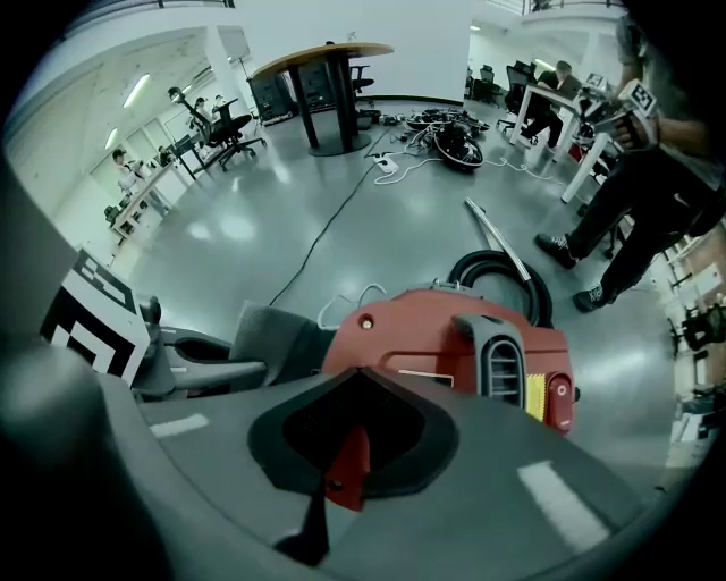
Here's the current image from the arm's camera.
Which one is farther, camera-wise: the metal wand near x=494, y=235 or the point at x=239, y=260? The point at x=239, y=260
How far are the black hose near x=499, y=274 and the point at x=494, y=163 from each other? About 101.9 cm
What's the z-distance of the point at x=461, y=211 from the camera? About 71.8 cm
For this image, is the black hose near x=499, y=274 less than 30 cm away from the camera? (Y/N) N
What's the camera depth reading for the point at x=231, y=238? About 82.6 cm
Report the depth value at the point at x=494, y=163. About 91.2 cm
